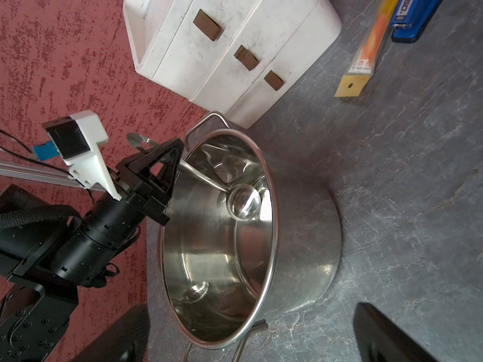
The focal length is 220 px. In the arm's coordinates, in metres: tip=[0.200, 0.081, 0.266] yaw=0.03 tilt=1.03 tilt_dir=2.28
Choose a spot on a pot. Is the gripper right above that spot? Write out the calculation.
Pot: pixel (304, 237)
Where the gripper would land: (404, 279)
Gap right in the picture ~ -0.061 m
Gap up in the picture ~ 0.044 m
Picture right, in the arm's axes = (cos(yaw), sin(yaw)) = (cos(0.03), sin(0.03)) = (1.000, 0.030)
Picture up, in the arm's axes = (-sin(yaw), cos(yaw)) = (-0.030, 1.000)
Move = gap right * picture right + gap up * picture up = -0.061 * (1.000, 0.030) + 0.044 * (-0.030, 1.000) = (-0.062, 0.042) m
New position = tip + move = (0.200, 0.081) + (-0.062, 0.042) = (0.138, 0.123) m
Distance to move = sqrt((-0.062)**2 + 0.042**2) = 0.075 m
Lined up (within 0.02 m)? 0.075 >= 0.02, so no
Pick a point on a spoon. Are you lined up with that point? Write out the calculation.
Spoon: pixel (242, 201)
Where the gripper would land: (404, 279)
Gap right in the picture ~ -0.250 m
Gap up in the picture ~ 0.125 m
Picture right, in the arm's axes = (cos(yaw), sin(yaw)) = (cos(0.03), sin(0.03)) = (1.000, 0.030)
Picture up, in the arm's axes = (-sin(yaw), cos(yaw)) = (-0.030, 1.000)
Move = gap right * picture right + gap up * picture up = -0.250 * (1.000, 0.030) + 0.125 * (-0.030, 1.000) = (-0.254, 0.117) m
New position = tip + move = (0.200, 0.081) + (-0.254, 0.117) = (-0.054, 0.198) m
Distance to move = sqrt((-0.254)**2 + 0.117**2) = 0.280 m
Lined up (within 0.02 m)? 0.280 >= 0.02, so no
